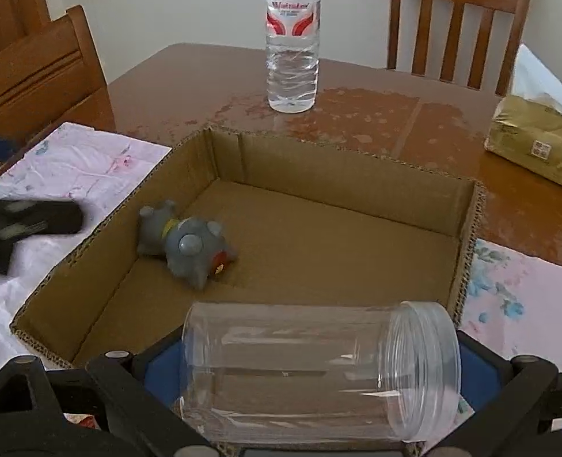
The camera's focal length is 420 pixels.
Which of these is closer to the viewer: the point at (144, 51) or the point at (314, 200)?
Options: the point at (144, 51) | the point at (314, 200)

the point at (314, 200)

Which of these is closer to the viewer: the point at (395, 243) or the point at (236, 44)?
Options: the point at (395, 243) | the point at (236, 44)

the point at (395, 243)

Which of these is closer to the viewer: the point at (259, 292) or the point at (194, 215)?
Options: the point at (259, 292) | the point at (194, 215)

the point at (259, 292)

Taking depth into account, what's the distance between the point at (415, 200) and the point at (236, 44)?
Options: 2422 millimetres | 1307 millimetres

1307 millimetres

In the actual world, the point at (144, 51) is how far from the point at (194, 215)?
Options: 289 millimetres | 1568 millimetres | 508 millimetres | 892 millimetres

1568 millimetres

